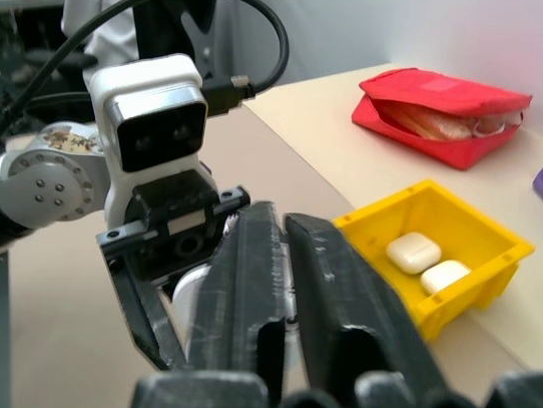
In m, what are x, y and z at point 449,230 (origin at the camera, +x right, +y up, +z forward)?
(0.182, -0.027, 0.412)

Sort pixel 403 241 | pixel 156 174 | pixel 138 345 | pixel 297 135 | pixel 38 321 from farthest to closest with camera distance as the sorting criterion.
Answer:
pixel 297 135
pixel 403 241
pixel 38 321
pixel 156 174
pixel 138 345

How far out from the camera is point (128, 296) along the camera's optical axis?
0.564 ft

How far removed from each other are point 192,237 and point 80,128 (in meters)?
0.132

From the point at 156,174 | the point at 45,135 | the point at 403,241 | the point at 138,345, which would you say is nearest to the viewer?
the point at 138,345

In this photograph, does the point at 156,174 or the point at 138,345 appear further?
the point at 156,174

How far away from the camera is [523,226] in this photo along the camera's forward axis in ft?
1.593

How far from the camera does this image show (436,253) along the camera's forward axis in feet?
1.342

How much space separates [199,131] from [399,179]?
1.351 feet

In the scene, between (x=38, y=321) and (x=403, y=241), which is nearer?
(x=38, y=321)

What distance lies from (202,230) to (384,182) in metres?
0.382

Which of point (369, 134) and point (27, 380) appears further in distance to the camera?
point (369, 134)

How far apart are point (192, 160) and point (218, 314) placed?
151 mm

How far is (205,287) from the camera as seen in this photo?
0.216 feet

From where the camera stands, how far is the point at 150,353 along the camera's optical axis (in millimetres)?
151

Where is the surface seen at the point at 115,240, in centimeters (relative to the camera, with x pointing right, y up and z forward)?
(-7.4, -1.7, 18.3)

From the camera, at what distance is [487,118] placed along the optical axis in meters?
0.572

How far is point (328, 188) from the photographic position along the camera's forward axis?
51.6 centimetres

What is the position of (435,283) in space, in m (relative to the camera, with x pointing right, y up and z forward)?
(0.155, -0.075, 0.382)

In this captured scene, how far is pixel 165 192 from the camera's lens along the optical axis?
0.194 m

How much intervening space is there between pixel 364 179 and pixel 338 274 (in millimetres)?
484

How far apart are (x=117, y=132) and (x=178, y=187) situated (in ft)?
0.146

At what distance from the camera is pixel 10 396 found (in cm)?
29.5
